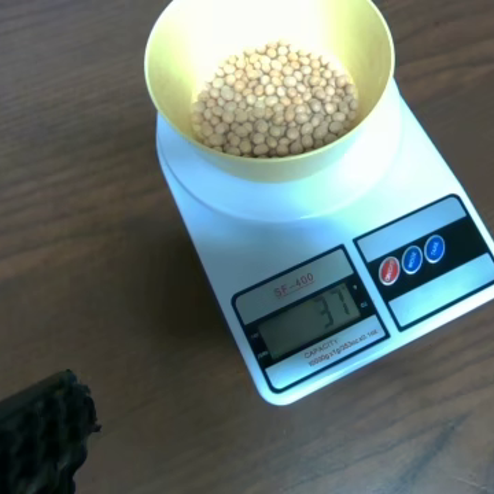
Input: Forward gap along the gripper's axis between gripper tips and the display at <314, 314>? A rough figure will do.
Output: roughly 5in
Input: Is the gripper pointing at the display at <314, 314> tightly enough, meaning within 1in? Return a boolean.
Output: false
